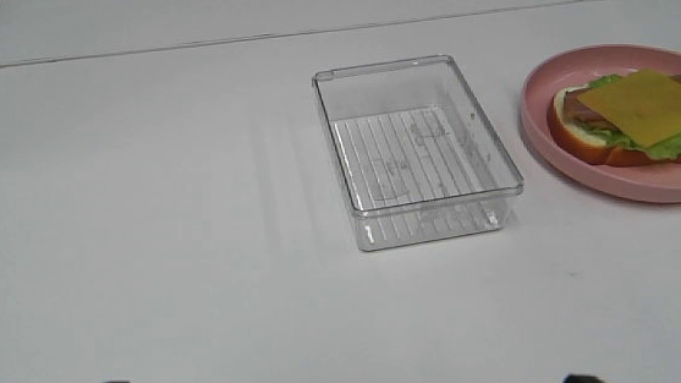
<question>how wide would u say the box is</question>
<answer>13.5 cm</answer>
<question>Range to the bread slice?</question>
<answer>52.2 cm</answer>
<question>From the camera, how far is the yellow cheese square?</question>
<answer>52.8 cm</answer>
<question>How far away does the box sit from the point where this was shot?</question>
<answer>53.9 cm</answer>
